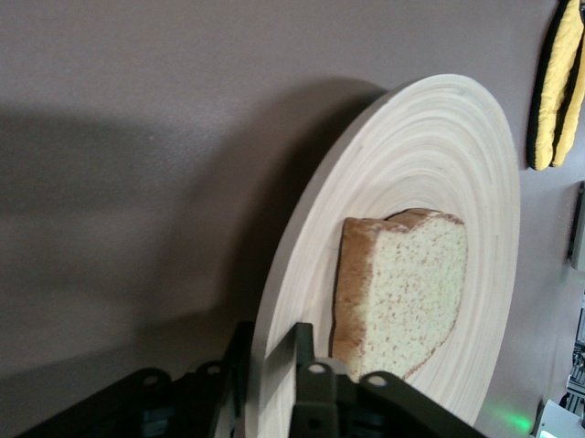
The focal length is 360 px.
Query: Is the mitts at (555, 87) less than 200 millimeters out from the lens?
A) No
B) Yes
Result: A)
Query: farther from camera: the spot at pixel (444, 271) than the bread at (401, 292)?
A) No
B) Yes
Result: B)
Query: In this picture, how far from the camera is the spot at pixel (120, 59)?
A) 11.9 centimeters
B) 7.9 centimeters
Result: A)
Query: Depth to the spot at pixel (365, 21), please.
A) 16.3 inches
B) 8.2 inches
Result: B)
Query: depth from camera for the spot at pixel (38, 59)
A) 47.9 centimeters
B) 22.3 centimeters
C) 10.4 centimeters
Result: C)
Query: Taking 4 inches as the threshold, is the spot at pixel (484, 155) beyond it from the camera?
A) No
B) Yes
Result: B)
